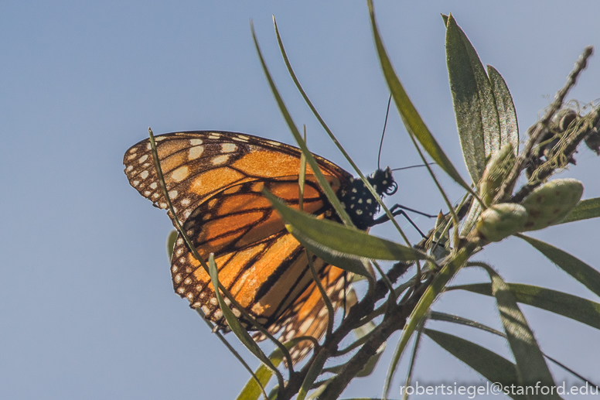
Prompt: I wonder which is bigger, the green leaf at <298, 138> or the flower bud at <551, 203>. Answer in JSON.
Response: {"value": "green leaf"}

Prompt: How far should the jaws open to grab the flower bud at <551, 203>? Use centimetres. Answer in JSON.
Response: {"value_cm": 0.8}

